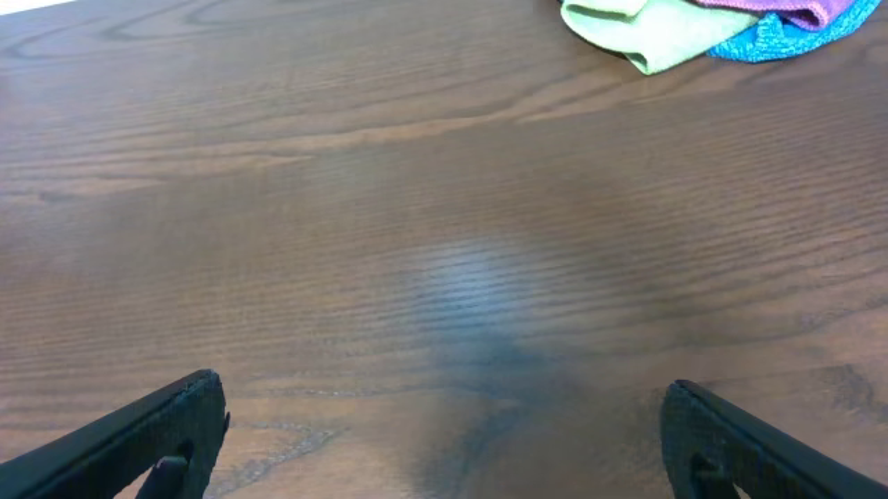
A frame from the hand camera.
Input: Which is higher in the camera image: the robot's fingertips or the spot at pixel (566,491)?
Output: the robot's fingertips
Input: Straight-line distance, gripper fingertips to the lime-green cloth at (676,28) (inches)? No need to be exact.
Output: 12 in
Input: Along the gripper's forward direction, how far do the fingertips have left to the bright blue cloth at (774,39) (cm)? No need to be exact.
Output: 24 cm
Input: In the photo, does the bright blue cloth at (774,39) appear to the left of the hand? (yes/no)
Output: no
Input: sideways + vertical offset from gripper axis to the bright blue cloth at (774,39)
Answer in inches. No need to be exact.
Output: 8 in right; 3 in up
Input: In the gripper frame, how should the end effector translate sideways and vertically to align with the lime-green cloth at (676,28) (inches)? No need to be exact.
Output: 6 in right; 3 in up
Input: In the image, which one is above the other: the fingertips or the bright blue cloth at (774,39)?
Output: the bright blue cloth at (774,39)
